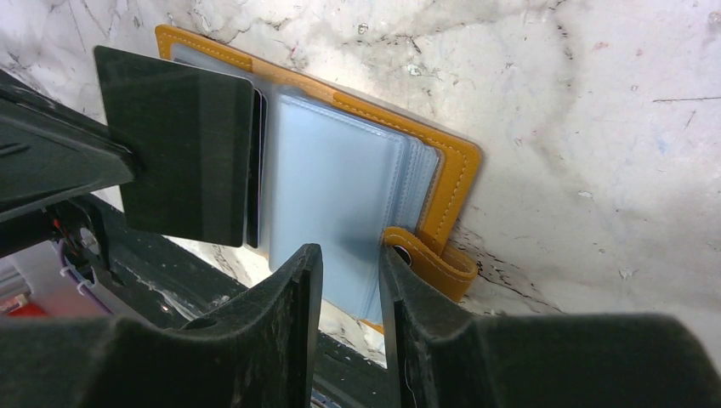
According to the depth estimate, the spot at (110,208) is 30 centimetres from the camera.
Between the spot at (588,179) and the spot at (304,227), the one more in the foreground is the spot at (588,179).
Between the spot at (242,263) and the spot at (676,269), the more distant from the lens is the spot at (242,263).
